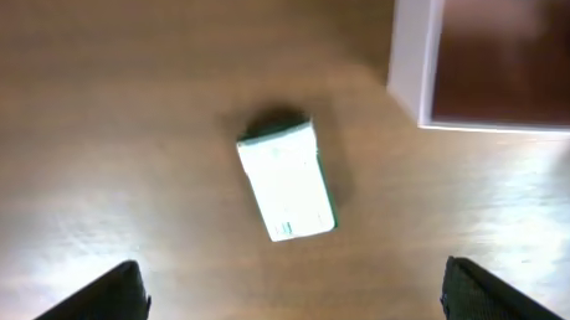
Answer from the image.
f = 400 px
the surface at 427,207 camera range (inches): 13
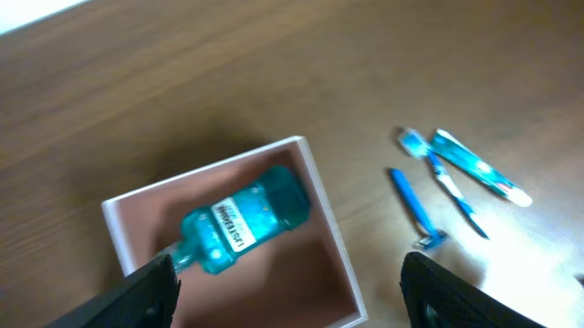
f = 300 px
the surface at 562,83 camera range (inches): 18
